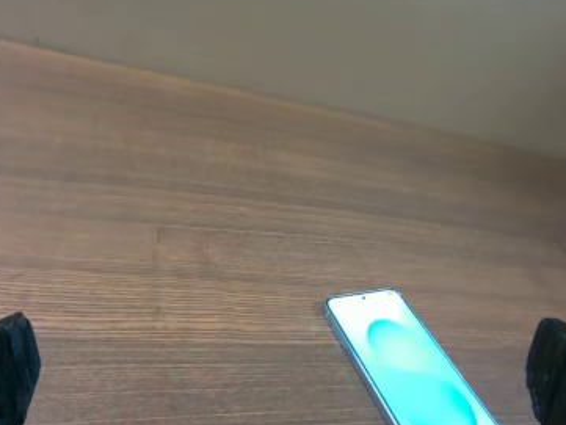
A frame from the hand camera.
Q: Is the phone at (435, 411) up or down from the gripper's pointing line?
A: down
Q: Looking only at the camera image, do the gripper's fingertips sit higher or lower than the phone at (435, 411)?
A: higher
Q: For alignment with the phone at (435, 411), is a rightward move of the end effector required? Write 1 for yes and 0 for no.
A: 1
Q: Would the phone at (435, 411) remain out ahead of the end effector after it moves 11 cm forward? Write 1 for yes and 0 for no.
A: 1
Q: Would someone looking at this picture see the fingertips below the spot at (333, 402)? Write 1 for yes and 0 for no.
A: 0
